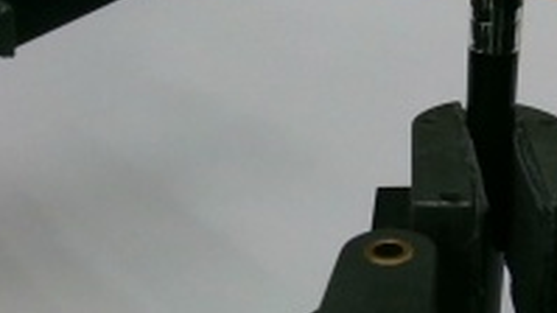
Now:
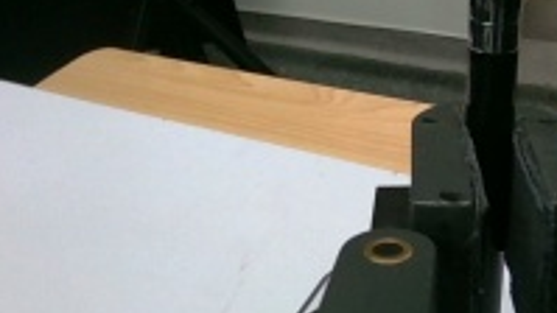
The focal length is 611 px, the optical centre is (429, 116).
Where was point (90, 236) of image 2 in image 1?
[366, 35]
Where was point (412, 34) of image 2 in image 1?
out of view
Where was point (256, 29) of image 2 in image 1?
out of view
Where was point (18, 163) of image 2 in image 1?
out of view
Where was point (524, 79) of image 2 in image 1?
out of view
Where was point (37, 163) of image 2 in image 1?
out of view
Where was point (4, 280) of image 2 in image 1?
[301, 55]
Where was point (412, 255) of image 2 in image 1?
on the gripper
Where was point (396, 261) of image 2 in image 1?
on the gripper
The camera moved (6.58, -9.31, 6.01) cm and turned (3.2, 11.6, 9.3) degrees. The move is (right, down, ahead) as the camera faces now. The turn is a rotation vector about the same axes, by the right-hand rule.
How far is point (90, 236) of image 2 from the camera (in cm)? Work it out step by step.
Match in image 1: (366, 35)
Lens distortion: small
Without the rotation = (366, 35) rotated by (-3.2, -11.6, -9.3) degrees = (228, 89)
Parallax in y = 89 − 236 = -147 px
Pixels from centre = 89 − 116 = -27 px
Depth = (focal length × move down − pixels from centre × move ahead) ÷ parallax = (611 × (-9.31) − (-27) × 6.01) ÷ (-147) = (-5688.41 − (-162.27)) ÷ (-147) = -5526.14 ÷ (-147) = 37.6 cm
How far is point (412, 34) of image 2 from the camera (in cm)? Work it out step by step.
Match in image 1: out of view, so can't triangulate
Depth ≈ 169.9 cm
